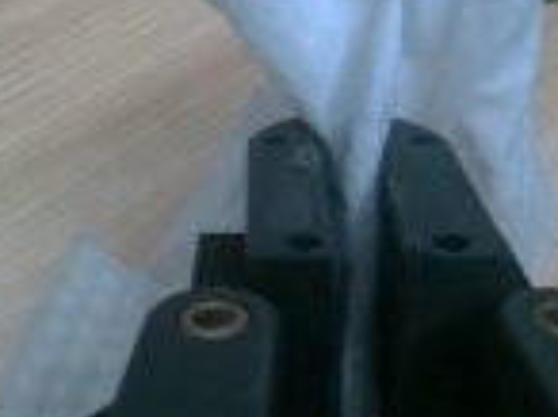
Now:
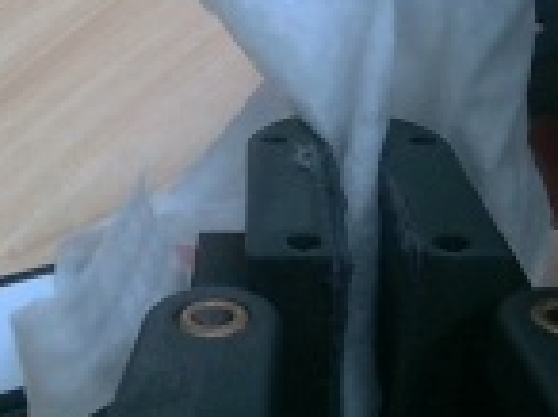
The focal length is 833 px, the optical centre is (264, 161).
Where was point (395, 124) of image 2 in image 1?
moved
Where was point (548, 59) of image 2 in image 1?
moved
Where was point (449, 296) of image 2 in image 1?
on the gripper
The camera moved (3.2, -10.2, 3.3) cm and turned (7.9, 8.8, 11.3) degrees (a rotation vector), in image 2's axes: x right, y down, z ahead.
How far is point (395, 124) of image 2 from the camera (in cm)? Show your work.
Same point in image 1: it moved, so can't triangulate
Depth ≈ 8.8 cm
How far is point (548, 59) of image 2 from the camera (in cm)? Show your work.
Same point in image 1: it moved, so can't triangulate
Depth ≈ 10.9 cm
